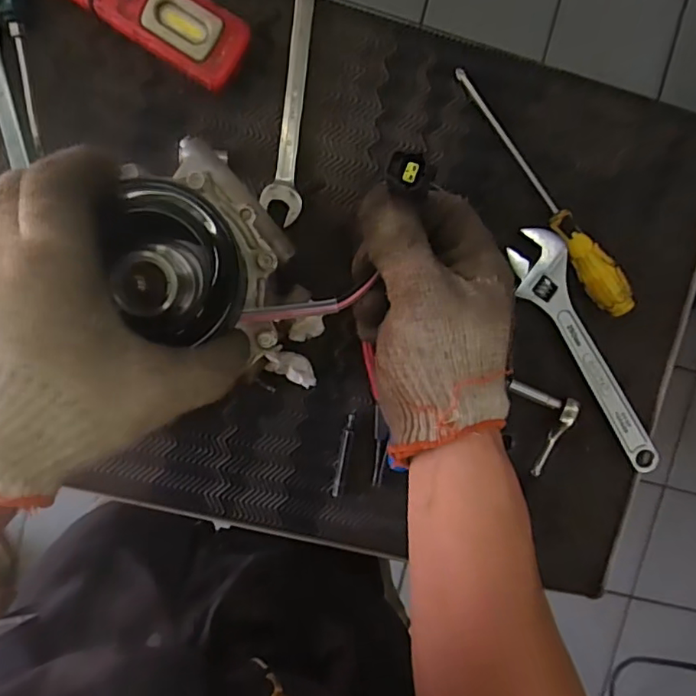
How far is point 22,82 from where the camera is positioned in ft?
1.424

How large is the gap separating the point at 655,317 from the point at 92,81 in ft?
1.720

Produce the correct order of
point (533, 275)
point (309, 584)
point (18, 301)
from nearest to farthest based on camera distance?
point (18, 301) < point (309, 584) < point (533, 275)

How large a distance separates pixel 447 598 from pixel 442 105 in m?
0.389

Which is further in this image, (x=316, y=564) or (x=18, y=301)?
(x=316, y=564)

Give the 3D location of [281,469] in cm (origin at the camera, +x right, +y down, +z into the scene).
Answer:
(-5.9, 10.8, 49.4)

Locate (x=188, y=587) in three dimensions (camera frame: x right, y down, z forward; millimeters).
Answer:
(-122, 183, 426)

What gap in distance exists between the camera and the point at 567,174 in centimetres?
49.8

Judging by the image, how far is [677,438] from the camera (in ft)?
4.957

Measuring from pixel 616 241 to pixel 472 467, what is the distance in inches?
12.75

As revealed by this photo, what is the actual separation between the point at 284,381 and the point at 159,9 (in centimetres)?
30.4

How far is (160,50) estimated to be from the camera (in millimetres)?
431

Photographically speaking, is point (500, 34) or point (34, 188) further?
point (500, 34)

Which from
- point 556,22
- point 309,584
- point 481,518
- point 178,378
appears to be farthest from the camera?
point 556,22

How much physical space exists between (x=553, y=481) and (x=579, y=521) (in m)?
0.050

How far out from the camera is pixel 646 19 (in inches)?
51.68

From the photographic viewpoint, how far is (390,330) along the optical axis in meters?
0.291

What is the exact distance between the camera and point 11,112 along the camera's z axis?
0.441 meters

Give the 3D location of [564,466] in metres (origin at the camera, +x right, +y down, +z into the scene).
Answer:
(0.203, 0.111, 0.522)

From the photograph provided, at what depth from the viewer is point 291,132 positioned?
0.471 m

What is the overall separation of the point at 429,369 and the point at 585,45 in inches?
56.65

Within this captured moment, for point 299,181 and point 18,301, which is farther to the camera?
point 299,181

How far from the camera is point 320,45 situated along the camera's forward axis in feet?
1.522
